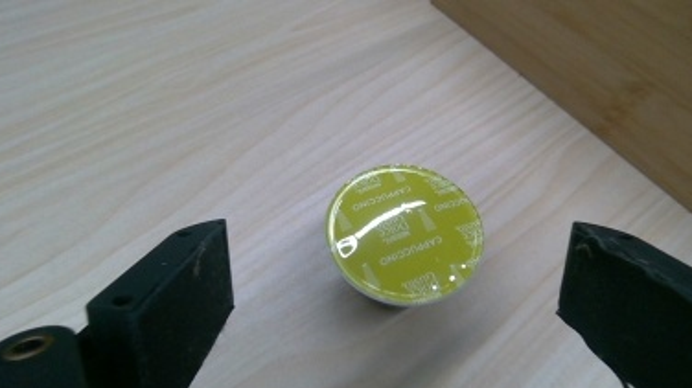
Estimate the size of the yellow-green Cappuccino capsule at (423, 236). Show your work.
Actual span ≈ 5.2 cm
Endpoints: (326, 236), (483, 236)
Span in the image = 483 - 326 = 157 px
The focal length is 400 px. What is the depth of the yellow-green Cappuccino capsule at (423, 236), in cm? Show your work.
Distance = focal length * actual span / span in the image = 400 * 5.2 / 157 = 13.2 cm
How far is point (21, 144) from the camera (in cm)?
18.9
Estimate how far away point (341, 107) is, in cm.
20.9
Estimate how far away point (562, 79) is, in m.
0.21
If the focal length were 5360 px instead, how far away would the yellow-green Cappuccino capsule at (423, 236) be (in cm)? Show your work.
Distance = focal length * actual span / span in the image = 5360 * 5.2 / 157 = 177.5 cm
